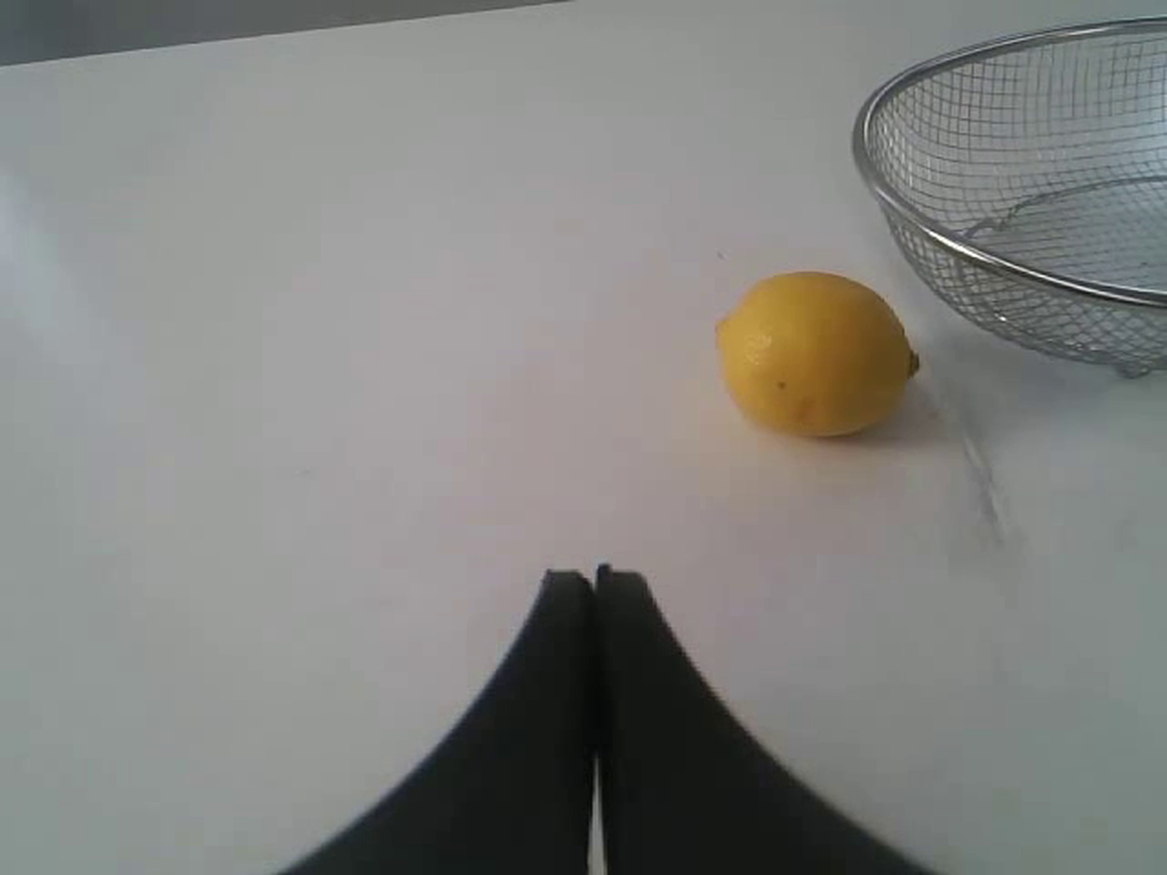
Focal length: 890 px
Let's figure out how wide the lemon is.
6.3 cm
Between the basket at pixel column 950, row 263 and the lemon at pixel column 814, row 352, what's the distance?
6.6 cm
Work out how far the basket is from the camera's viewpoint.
30.4 cm
